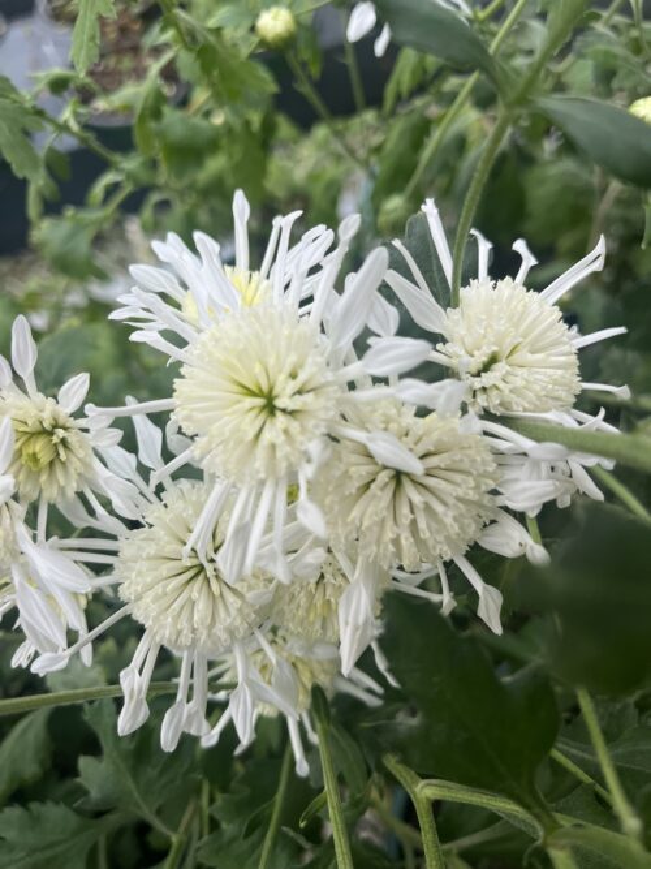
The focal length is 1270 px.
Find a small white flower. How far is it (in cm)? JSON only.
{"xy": [512, 364], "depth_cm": 27.0}
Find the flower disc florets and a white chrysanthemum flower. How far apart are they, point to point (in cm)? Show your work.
Flower disc florets: pixel (257, 394), depth ≈ 25.4 cm
White chrysanthemum flower: pixel (270, 382), depth ≈ 25.2 cm
Difference across the image ≈ 0.4 cm
Depth difference = 25.4 - 25.2 = 0.2 cm
Distance = √(difference across the image² + depth difference²) = √(0.4² + 0.2²) = 0.4 cm
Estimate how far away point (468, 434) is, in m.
0.26
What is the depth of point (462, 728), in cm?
24.6
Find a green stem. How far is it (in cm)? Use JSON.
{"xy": [475, 198], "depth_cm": 26.0}
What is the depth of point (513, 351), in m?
0.27
